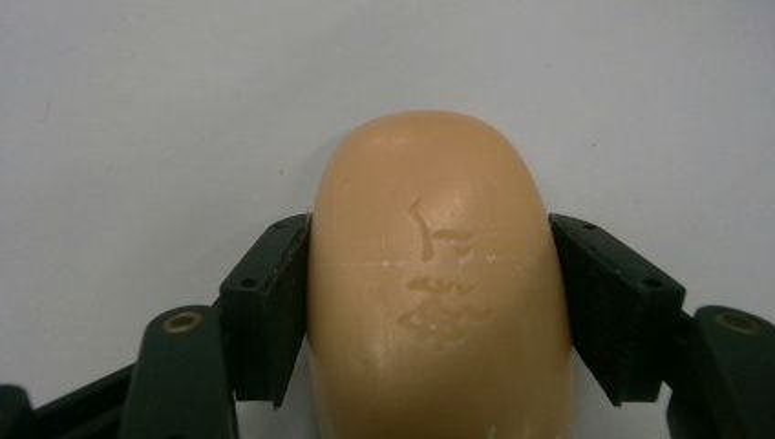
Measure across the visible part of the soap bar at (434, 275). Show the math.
True span ≈ 5.0 cm
Edges: (309, 275), (560, 275)
Span in the image = 560 - 309 = 251 px
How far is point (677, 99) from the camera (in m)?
0.13
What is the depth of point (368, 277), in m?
0.07
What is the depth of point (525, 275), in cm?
7.5
